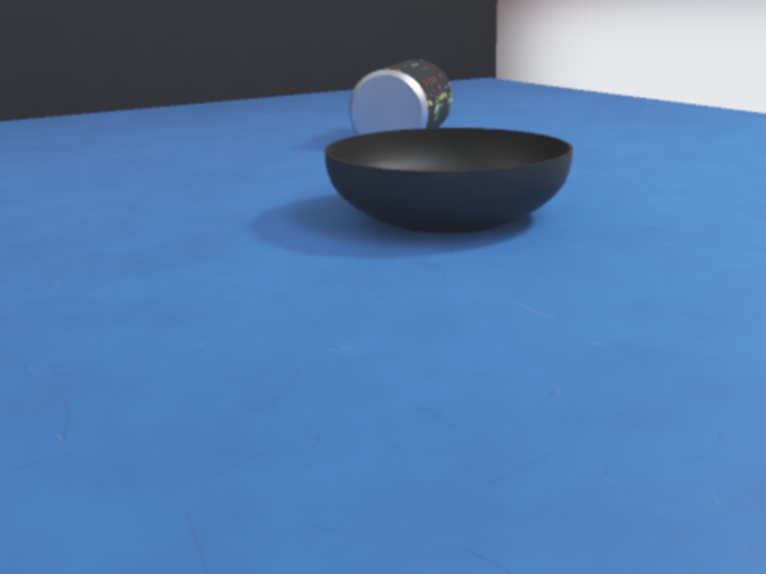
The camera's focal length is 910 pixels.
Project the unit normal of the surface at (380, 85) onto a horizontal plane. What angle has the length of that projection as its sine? 89°
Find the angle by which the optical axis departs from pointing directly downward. 71°
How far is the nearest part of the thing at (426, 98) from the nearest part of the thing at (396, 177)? 14.8 cm
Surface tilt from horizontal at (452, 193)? 77°
